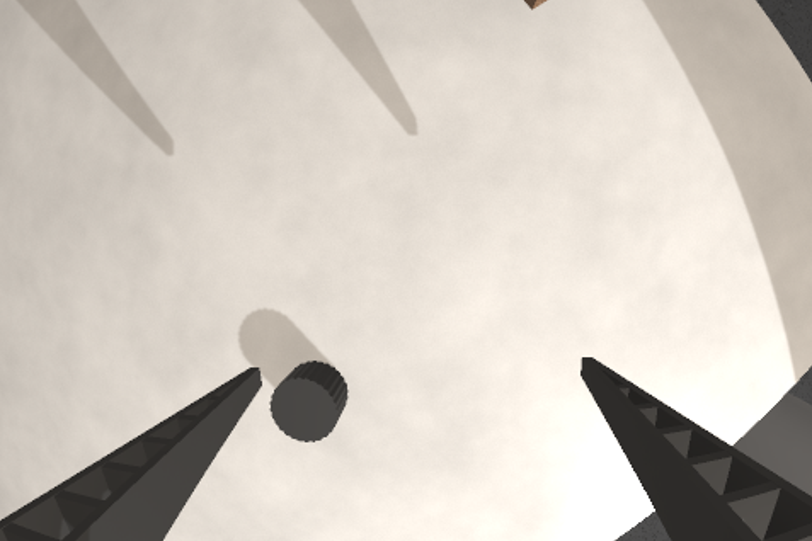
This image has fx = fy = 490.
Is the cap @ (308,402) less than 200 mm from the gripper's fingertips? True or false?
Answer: True.
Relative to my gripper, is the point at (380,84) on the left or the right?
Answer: The point at (380,84)? left.
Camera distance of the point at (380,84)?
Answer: 232 mm or so.
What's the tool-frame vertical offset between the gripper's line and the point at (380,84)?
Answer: 110 mm up relative to the gripper axis.
